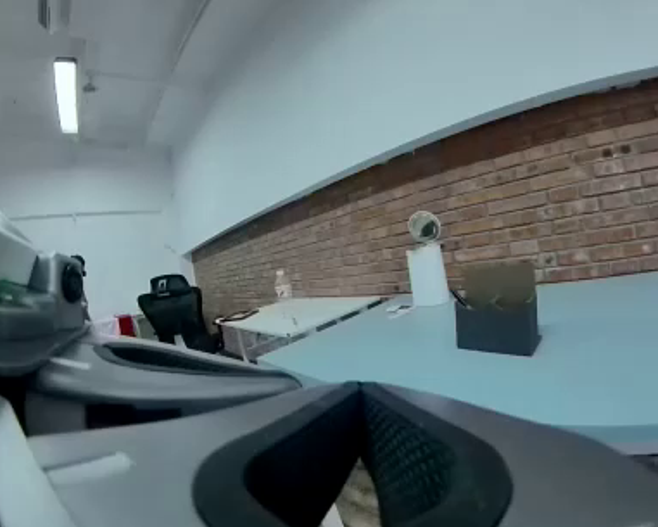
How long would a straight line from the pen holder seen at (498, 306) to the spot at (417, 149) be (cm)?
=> About 87.6 centimetres.
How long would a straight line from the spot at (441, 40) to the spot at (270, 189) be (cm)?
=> About 128.4 centimetres.
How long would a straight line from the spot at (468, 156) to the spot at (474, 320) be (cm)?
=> About 75.2 centimetres.
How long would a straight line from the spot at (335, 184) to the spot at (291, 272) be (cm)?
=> About 71.3 centimetres.
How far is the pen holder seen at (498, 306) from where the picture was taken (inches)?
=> 16.3 inches, roughly.
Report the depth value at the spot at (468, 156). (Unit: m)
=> Its depth is about 0.899 metres.
